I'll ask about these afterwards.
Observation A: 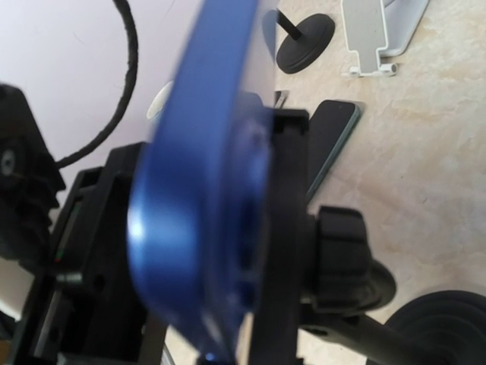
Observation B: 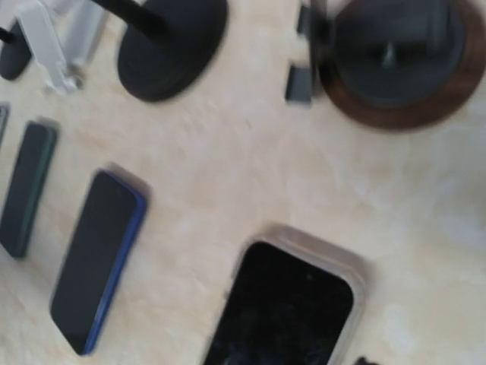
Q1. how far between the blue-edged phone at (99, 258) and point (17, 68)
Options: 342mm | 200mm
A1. 342mm

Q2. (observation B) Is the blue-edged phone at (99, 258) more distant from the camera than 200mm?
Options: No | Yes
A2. Yes

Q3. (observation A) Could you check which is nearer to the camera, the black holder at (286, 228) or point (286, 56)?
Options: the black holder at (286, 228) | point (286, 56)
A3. the black holder at (286, 228)

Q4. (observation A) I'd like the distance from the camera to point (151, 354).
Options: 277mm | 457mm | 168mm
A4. 168mm

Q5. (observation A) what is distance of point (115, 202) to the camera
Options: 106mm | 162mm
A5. 162mm

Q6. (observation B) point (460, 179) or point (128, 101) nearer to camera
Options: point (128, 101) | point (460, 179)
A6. point (460, 179)

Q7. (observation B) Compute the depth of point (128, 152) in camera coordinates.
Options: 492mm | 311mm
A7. 311mm

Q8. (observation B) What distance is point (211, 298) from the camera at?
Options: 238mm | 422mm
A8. 238mm

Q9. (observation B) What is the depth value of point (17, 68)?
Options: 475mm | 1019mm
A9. 475mm

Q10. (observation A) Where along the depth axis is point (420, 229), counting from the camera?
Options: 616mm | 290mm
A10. 290mm

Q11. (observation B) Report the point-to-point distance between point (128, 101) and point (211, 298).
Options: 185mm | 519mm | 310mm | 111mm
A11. 185mm

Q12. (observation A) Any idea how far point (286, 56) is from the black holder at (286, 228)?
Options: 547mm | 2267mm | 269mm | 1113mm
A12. 547mm

